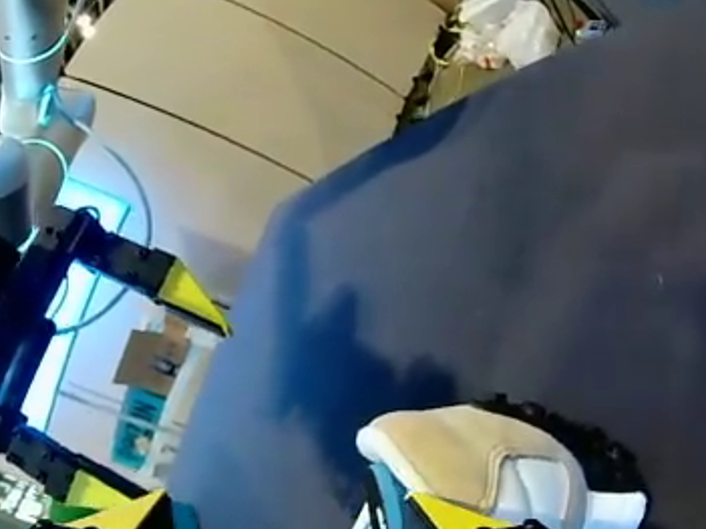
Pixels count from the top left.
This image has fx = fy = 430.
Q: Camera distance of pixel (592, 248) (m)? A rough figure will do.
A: 0.22 meters
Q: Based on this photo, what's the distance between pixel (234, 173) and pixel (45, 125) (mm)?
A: 1656 millimeters
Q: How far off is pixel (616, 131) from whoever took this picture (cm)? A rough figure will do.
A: 24 centimeters
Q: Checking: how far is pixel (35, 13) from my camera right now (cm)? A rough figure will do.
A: 33 centimeters
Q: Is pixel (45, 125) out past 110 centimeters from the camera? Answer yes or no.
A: No
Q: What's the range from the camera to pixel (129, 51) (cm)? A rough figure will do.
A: 183 centimeters
